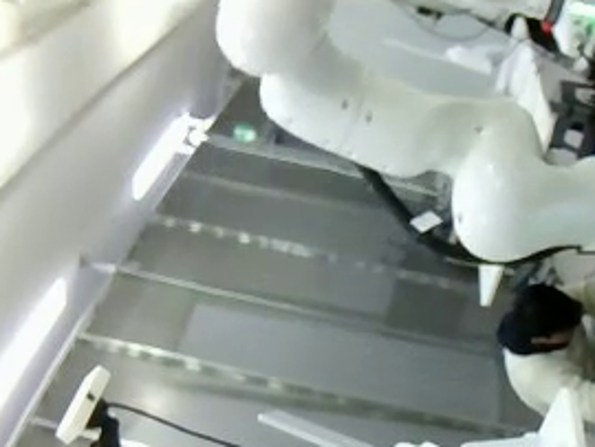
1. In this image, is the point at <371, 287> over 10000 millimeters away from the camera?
no
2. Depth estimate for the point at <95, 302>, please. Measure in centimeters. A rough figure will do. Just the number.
427
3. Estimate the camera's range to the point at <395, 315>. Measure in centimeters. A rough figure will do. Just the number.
491
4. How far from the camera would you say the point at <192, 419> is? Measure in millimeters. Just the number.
3989
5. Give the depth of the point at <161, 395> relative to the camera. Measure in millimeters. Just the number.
4040
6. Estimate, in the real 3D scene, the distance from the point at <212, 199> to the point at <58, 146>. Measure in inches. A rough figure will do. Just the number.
67
